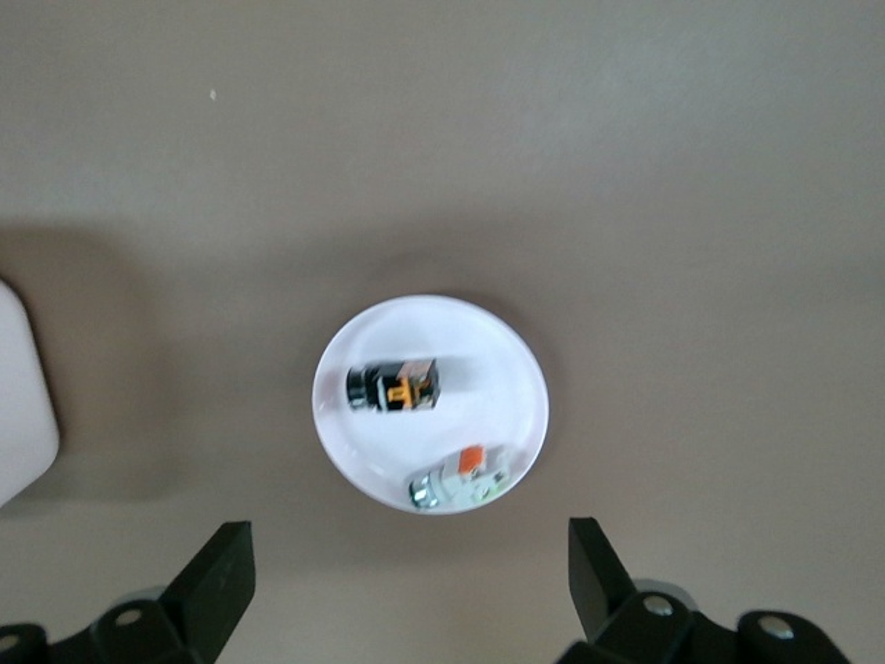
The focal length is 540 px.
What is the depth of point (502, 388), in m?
0.417
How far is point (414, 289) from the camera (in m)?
0.408
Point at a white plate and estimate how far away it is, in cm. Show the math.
Position in the image: (492, 404)
Edges: (313, 405), (548, 405)
Apparent size = 548 - 313 = 235 px
Actual size ≈ 18.6 cm
Distance from the camera = focal length * actual size / apparent size = 540 * 18.6 / 235 = 42.7 cm
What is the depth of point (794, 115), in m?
0.341
